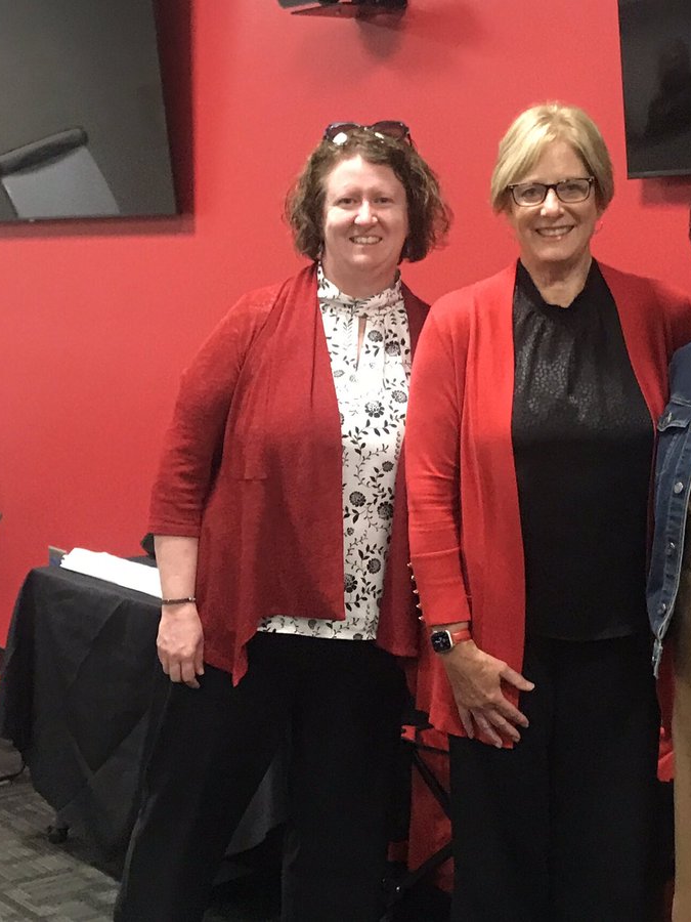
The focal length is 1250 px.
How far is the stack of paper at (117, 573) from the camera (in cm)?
297.7
